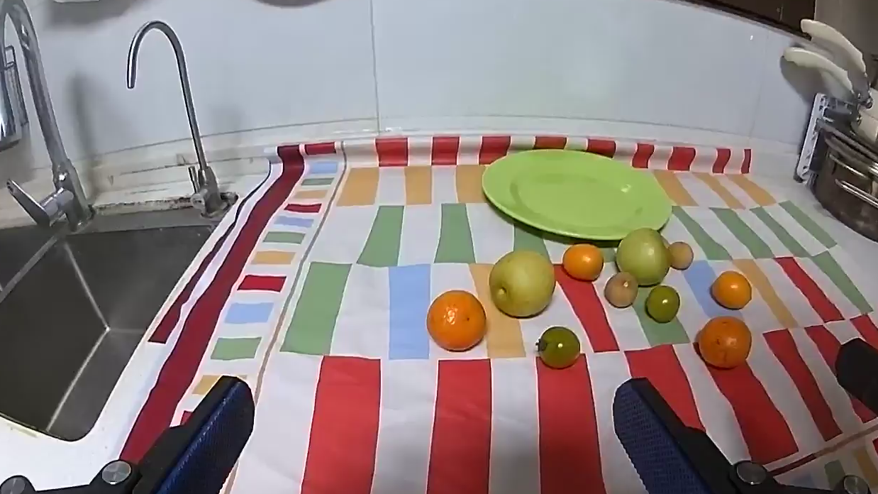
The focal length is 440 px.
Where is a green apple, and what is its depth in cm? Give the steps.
Location: (523, 282)
Opposite edges: (488, 283), (554, 283)
Span in the image = 554 - 488 = 66 px
Actual span ≈ 4.9 cm
Depth = focal length · actual span / span in the image = 440 · 4.9 / 66 = 32.7 cm
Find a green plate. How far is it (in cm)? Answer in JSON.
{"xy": [566, 192], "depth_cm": 48.5}
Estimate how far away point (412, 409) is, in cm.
25.7
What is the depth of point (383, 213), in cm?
46.3
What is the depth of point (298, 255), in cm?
39.0
